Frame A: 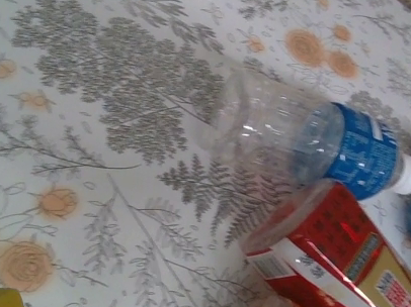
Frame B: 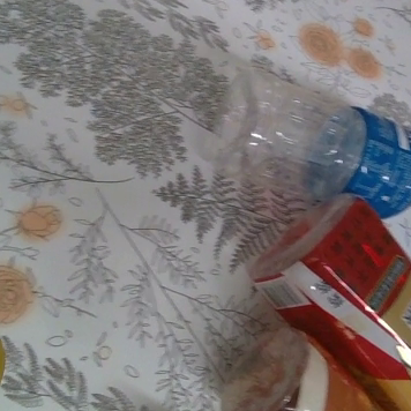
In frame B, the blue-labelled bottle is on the right.
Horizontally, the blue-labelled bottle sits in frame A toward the right.
